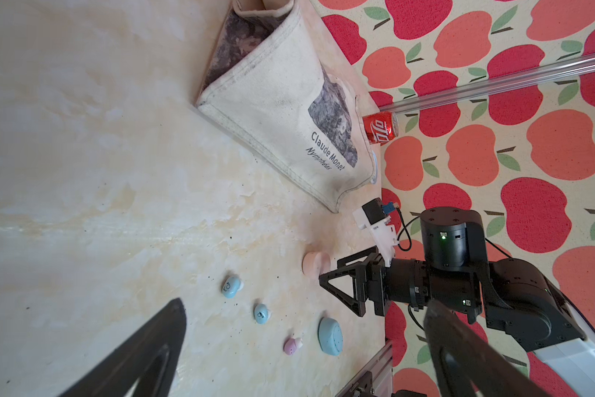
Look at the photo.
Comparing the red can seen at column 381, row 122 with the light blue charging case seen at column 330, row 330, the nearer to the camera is the light blue charging case.
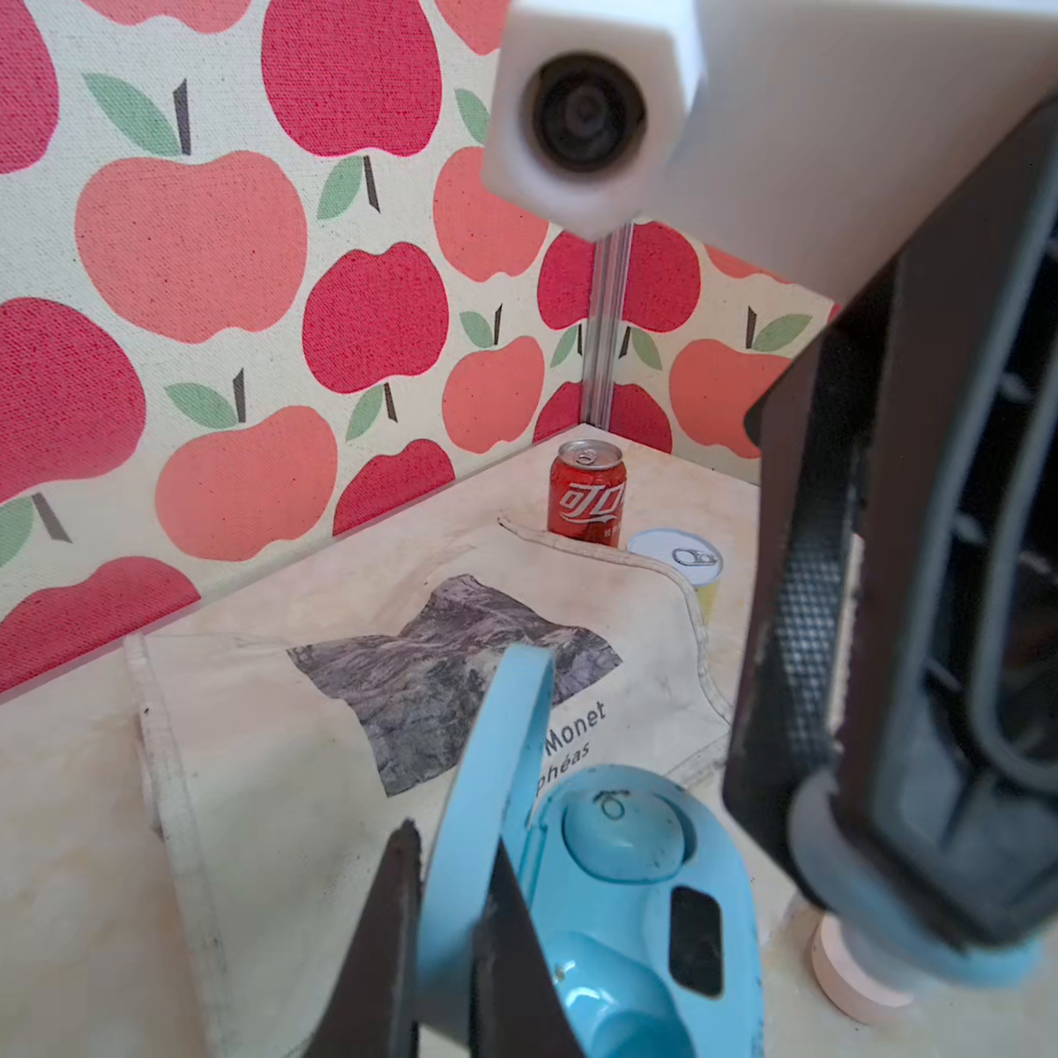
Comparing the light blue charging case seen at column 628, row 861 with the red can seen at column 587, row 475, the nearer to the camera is the light blue charging case.
